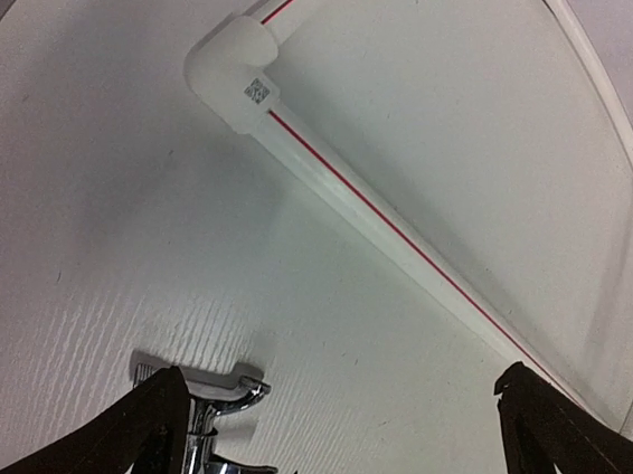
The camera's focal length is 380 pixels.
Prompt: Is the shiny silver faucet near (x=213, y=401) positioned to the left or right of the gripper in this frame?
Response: I'm going with left.

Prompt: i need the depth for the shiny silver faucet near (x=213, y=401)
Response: The camera is 18.5 centimeters from the shiny silver faucet near (x=213, y=401).

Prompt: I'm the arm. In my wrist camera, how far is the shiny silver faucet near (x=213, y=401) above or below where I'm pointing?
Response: About 9.6 centimeters down.

